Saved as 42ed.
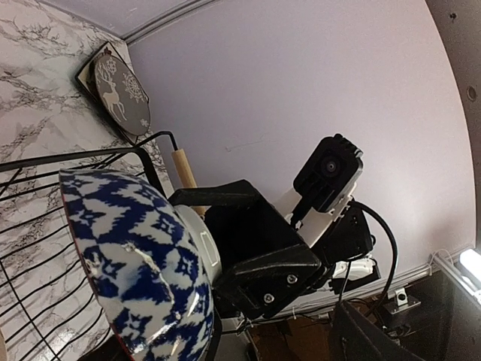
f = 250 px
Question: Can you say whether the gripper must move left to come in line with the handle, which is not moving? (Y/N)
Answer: Y

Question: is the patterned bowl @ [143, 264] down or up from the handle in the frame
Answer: down

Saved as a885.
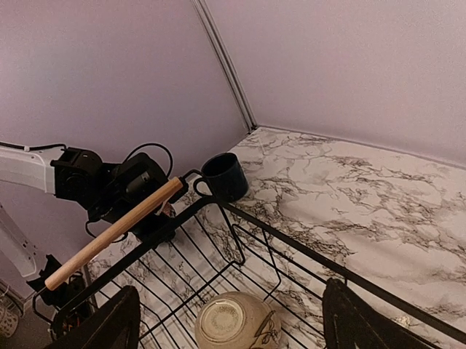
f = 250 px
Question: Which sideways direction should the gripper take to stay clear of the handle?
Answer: right

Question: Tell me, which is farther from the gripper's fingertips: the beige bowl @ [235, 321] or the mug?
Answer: mug

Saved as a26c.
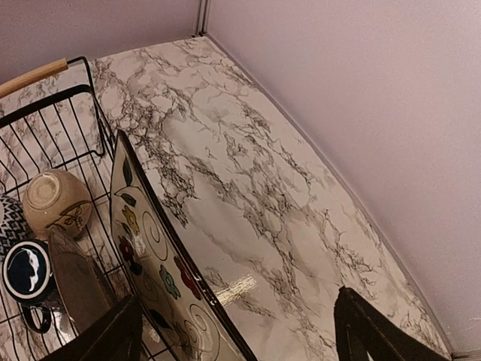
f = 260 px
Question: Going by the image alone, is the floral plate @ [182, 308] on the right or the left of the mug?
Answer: right

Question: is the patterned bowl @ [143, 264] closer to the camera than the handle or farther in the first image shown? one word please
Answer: closer

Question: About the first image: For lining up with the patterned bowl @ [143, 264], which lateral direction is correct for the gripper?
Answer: left

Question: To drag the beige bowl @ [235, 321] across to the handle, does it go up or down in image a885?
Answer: up

